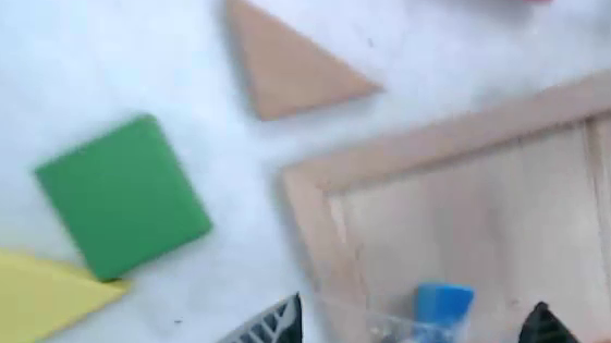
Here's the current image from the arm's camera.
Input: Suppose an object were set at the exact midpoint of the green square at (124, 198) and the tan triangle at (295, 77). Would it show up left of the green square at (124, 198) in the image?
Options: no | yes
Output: no
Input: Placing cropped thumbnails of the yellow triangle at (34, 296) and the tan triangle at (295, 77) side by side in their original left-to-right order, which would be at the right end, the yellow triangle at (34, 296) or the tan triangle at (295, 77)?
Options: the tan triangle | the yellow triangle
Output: the tan triangle
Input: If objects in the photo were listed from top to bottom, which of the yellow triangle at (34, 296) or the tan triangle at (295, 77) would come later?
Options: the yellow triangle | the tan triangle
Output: the yellow triangle
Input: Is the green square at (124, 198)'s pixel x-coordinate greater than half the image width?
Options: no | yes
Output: no
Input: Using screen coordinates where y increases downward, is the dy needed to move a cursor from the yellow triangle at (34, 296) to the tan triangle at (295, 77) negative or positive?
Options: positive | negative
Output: negative
